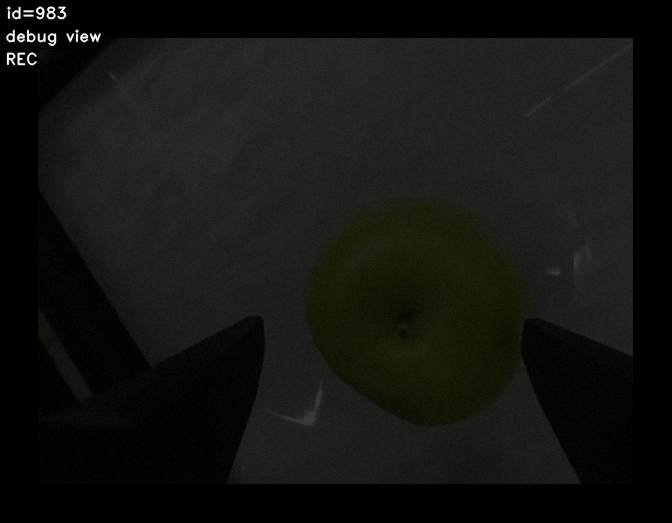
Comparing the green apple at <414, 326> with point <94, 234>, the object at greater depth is point <94, 234>.
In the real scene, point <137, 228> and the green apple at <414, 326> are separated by 16.7 cm, point to point.
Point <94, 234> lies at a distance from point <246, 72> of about 12.6 cm.
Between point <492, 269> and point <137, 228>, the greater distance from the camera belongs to point <137, 228>.
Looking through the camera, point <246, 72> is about 19.9 cm away.
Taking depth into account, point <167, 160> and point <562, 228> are 19.7 cm apart.
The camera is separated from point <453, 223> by 13.9 cm.
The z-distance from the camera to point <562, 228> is 16.8 cm.
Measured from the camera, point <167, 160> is 21.7 cm away.
